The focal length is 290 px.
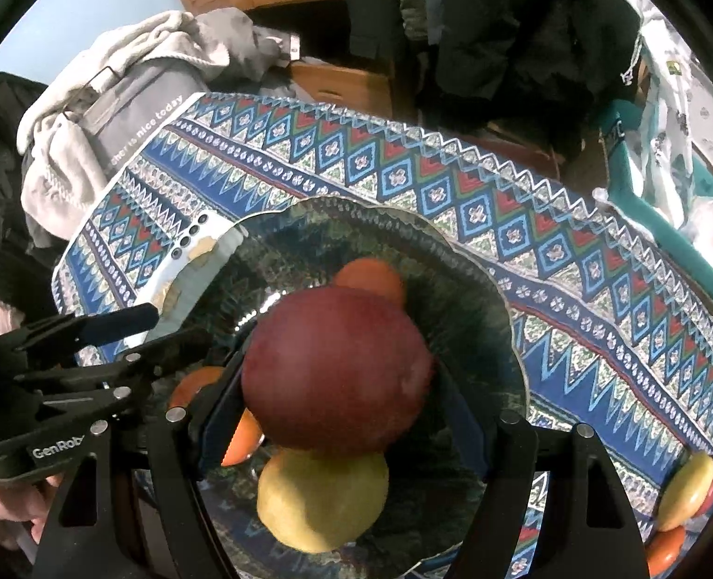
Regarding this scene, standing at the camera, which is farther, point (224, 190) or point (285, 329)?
point (224, 190)

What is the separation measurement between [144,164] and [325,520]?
440 millimetres

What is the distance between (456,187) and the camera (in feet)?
0.701

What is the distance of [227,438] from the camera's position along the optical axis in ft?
0.264

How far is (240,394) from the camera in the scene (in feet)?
0.309

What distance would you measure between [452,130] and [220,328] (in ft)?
2.129

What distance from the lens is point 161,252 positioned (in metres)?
0.257

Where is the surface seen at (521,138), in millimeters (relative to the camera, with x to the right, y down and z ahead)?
(393, -348, 527)

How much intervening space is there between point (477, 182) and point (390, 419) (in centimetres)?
19.8

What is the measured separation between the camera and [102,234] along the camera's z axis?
27.4cm

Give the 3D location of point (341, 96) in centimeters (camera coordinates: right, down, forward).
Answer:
(-3.4, -51.2, 64.1)

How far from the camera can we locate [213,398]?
8.0cm

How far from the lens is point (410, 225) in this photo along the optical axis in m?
0.174

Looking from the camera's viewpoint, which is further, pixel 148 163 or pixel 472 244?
pixel 148 163

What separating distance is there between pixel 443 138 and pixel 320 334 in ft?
0.725

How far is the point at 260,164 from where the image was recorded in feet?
0.873

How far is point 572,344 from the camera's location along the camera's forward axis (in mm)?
149

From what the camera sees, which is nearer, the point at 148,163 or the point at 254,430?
the point at 254,430

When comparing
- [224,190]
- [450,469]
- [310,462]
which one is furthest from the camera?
[224,190]

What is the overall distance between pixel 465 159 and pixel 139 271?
13.66 inches

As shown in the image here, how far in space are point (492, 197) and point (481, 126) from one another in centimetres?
51.8

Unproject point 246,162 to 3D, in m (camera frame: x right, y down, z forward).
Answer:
(-0.117, -0.137, 0.272)

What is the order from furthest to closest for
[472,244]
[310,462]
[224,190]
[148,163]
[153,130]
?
1. [153,130]
2. [148,163]
3. [224,190]
4. [472,244]
5. [310,462]
